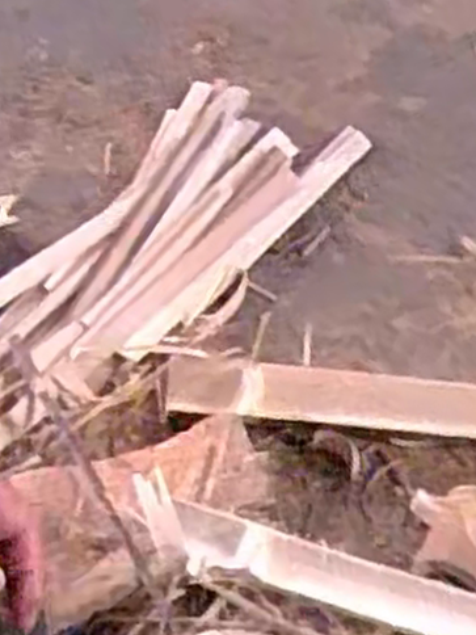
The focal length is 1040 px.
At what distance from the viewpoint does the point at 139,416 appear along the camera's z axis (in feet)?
2.876

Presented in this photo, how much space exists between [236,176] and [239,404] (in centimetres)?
29.6

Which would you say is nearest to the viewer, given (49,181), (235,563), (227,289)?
(235,563)

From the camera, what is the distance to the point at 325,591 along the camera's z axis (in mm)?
737

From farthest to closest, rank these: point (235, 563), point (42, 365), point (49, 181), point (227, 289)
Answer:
point (49, 181), point (227, 289), point (42, 365), point (235, 563)

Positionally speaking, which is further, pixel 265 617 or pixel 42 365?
pixel 42 365

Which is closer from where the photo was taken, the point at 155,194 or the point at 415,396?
the point at 415,396

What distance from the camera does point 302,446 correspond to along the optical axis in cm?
88.3

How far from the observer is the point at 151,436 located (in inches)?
34.26

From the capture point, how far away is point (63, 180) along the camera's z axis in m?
1.112

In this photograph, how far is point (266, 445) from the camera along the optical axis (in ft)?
2.888

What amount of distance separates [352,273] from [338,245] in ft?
0.124

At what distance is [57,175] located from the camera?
1.105 metres

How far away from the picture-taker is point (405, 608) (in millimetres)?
745

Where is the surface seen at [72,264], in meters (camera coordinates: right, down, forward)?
(-0.157, -0.050, 0.981)

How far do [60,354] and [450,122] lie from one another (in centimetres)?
67.9

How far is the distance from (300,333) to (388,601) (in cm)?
28.9

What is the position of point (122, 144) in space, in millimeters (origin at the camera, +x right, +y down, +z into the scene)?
(-135, -202, 1209)

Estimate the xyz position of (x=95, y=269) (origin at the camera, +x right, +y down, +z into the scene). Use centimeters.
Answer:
(-13.3, -4.5, 96.8)

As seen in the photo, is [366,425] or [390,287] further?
[390,287]

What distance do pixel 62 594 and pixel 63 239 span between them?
372mm

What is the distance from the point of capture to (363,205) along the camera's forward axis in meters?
1.109

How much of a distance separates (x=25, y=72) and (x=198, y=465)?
1.900 feet
